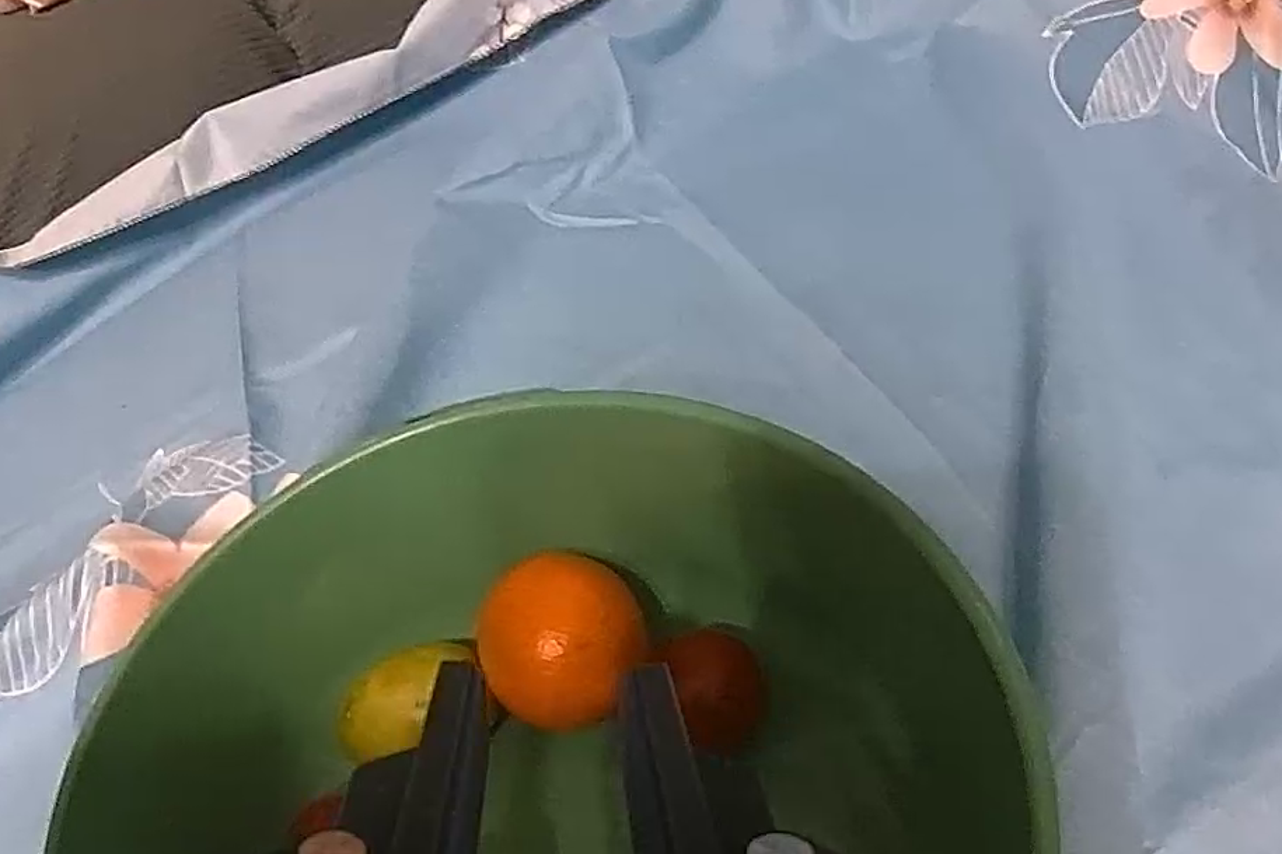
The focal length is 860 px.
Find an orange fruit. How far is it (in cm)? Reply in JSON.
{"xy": [556, 623], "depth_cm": 20.4}
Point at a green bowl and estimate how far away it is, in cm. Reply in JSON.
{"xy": [900, 744], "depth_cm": 17.2}
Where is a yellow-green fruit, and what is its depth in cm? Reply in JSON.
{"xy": [386, 706], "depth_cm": 21.2}
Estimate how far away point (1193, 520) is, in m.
0.203
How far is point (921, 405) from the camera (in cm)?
25.8
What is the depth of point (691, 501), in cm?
19.6
